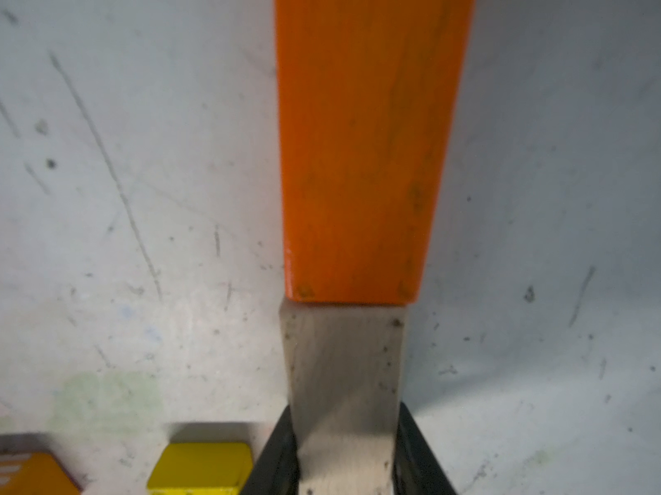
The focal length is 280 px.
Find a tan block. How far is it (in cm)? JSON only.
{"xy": [345, 377], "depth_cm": 6.8}
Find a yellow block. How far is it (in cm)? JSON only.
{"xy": [200, 467], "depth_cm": 9.3}
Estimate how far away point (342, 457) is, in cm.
8.0
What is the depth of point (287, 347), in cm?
6.5
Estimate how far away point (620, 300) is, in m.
0.077
